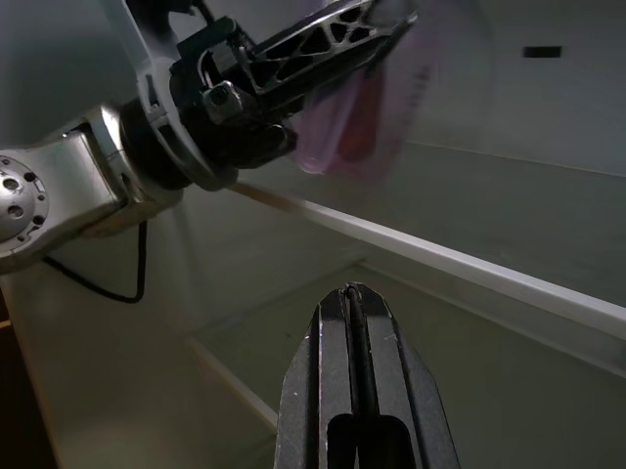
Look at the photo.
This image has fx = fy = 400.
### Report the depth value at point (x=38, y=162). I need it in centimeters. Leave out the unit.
18.7

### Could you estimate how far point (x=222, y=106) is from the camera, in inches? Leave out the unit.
6.4

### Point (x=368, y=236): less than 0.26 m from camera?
Yes.

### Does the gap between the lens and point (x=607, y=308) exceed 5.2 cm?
Yes.

